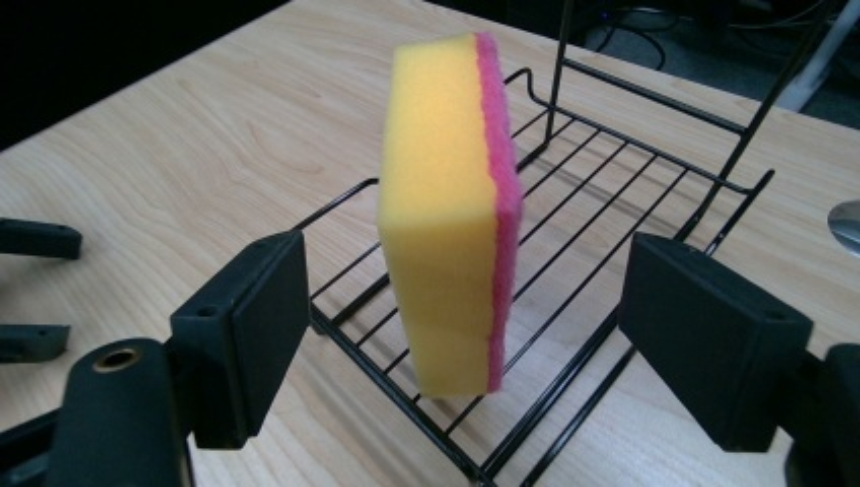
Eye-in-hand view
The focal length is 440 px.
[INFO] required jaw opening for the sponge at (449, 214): 29 millimetres
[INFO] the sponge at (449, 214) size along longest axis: 118 millimetres
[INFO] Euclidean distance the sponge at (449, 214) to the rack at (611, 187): 220 millimetres
